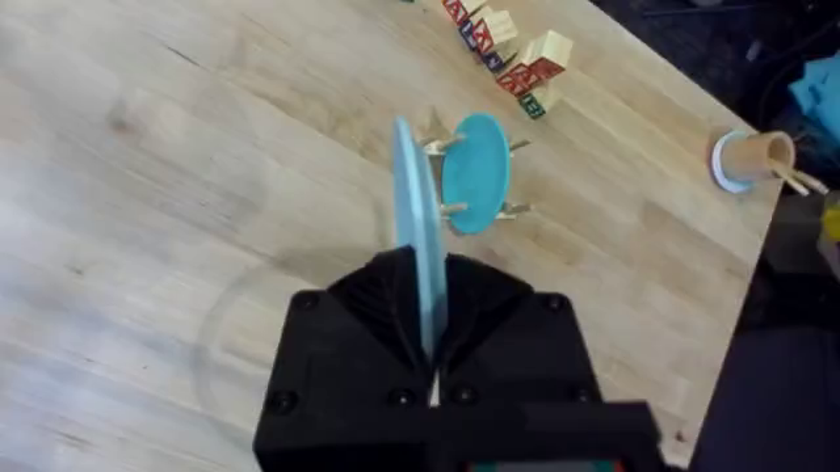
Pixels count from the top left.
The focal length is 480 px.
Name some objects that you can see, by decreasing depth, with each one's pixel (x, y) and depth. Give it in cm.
- wooden cup: [751, 157], 59.3 cm
- wooden stick: [782, 172], 57.9 cm
- wooden alphabet block: [540, 100], 52.6 cm
- wooden alphabet block: [499, 58], 51.6 cm
- wooden stick: [509, 211], 51.4 cm
- wooden stick: [437, 148], 49.7 cm
- wooden alphabet block: [495, 29], 47.8 cm
- wooden alphabet block: [547, 55], 46.2 cm

